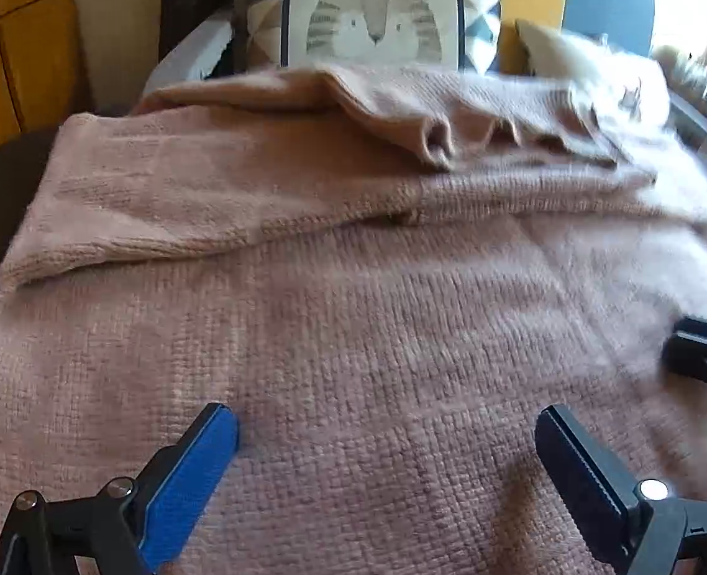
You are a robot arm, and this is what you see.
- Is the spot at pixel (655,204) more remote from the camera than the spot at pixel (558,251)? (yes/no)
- yes
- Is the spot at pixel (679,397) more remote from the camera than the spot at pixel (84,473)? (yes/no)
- yes
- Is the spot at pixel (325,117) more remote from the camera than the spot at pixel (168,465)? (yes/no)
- yes
